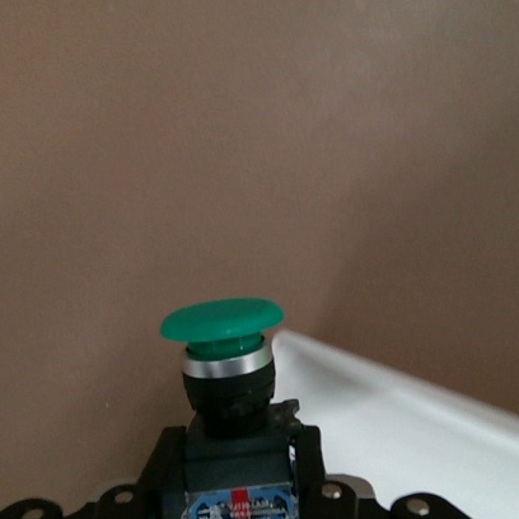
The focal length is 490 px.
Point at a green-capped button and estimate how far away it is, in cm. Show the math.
Location: (224, 328)
Edges: (164, 336), (278, 322)
Size in the image = sqrt((278 - 164)**2 + (336 - 322)**2) = 115 px
Actual size ~ 3.6 cm
Depth = focal length * actual size / size in the image = 490 * 3.6 / 115 = 15.3 cm
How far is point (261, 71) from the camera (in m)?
0.292
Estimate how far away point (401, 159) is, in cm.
29.7
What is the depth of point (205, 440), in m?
0.149
